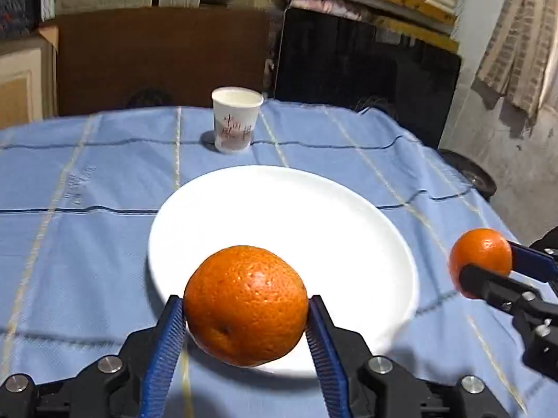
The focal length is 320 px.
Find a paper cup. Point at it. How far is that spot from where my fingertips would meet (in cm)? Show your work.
Where the fingertips would meet: pixel (243, 308), depth ≈ 13.1 cm
Paper cup: pixel (235, 105), depth ≈ 41.1 cm
Forward = object depth − fingertip depth = 41.1 − 13.1 = 28.0 cm
Right of the fingertips ≈ -1.1 cm
Down from the fingertips ≈ -19.4 cm
Straight-line distance = √(forward² + right² + down²) = √(28.0² + (-1.1)² + (-19.4)²) = 34.1 cm
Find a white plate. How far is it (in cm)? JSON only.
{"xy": [352, 258], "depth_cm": 33.0}
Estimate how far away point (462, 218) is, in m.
0.41
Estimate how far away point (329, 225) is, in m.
0.36
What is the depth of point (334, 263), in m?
0.32
